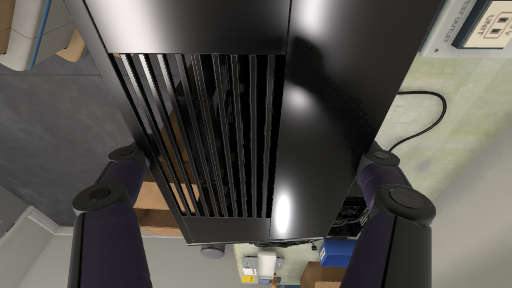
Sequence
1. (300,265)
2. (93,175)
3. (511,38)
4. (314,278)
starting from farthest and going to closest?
(93,175) > (300,265) > (314,278) > (511,38)

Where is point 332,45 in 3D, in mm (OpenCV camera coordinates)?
(27, -35, 77)

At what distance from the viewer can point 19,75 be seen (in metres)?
1.286

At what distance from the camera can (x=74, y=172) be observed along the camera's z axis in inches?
75.48

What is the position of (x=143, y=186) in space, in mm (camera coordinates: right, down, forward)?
(-454, 172, 873)

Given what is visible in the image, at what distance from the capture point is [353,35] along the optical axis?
0.246 ft

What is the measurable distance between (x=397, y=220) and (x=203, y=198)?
0.111 metres

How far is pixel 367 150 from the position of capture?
0.112 metres

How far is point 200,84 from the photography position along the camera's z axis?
89mm

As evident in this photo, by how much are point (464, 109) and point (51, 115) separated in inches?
83.75

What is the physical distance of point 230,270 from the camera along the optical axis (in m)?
2.317

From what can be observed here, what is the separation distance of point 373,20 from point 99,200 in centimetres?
11.6

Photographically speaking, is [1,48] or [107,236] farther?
[1,48]

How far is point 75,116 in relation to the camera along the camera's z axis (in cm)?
148.5

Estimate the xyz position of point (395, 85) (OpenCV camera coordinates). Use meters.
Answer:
(0.056, -0.024, 0.087)

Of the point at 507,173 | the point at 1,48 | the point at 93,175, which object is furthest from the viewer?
the point at 93,175

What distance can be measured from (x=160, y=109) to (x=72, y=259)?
0.061m

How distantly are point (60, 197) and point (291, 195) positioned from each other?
293.8cm

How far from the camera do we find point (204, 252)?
6.985 feet

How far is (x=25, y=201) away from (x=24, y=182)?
1.381ft

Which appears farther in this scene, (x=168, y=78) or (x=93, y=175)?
(x=93, y=175)

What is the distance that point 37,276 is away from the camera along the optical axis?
2.288m
